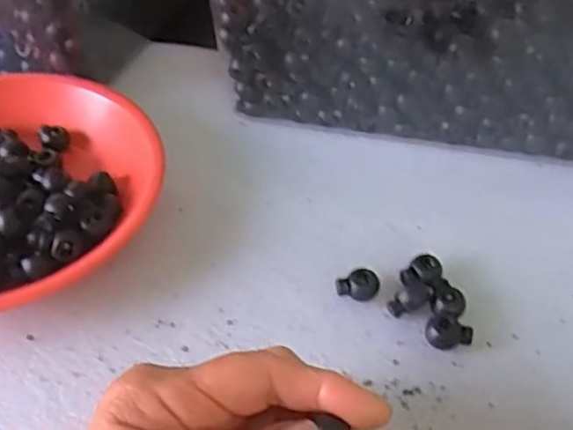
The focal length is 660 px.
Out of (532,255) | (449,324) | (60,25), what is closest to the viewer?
(449,324)

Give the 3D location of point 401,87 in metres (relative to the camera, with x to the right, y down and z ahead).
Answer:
(0.071, -0.079, 0.413)

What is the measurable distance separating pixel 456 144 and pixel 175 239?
19.5cm

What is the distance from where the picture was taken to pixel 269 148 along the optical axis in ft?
1.42

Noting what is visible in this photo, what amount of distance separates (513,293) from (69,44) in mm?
313

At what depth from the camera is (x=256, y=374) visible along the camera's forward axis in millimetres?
243

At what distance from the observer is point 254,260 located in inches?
14.48

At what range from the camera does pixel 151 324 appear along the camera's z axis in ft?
1.11

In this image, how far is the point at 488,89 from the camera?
15.87 inches

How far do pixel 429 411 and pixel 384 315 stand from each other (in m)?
0.06

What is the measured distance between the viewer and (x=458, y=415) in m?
0.31

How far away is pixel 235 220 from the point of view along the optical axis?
15.29 inches

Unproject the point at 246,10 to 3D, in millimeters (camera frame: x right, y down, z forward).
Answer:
(-25, -124, 403)

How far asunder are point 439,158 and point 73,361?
0.26 metres

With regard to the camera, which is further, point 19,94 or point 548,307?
point 19,94

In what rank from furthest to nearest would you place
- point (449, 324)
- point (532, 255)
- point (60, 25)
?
point (60, 25) → point (532, 255) → point (449, 324)

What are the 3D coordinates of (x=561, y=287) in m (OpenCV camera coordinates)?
(0.148, 0.039, 0.363)

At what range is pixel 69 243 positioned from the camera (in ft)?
1.13

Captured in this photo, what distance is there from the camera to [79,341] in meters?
0.33

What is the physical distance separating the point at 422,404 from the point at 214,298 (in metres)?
0.12

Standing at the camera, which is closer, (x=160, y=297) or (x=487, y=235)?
(x=160, y=297)

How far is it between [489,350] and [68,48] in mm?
317

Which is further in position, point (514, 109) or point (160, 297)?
point (514, 109)
